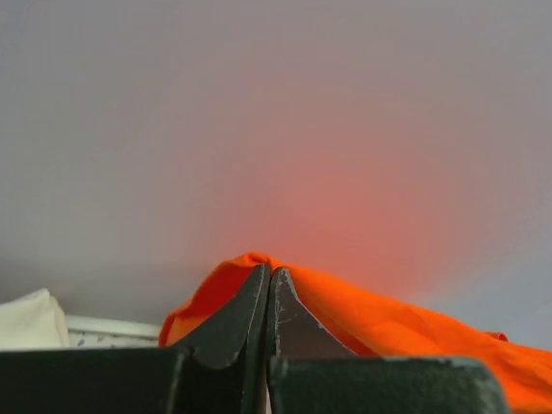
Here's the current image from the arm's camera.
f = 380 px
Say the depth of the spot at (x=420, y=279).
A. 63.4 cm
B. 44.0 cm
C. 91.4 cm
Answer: A
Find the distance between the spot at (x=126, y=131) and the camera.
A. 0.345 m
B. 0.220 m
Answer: A
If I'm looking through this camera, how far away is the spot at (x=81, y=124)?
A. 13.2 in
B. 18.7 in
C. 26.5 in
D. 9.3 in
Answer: A
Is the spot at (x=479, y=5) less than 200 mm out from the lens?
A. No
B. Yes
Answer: A
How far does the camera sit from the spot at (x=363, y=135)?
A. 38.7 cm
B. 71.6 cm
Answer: A
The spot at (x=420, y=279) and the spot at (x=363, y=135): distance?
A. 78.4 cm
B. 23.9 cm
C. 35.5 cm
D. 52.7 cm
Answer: C
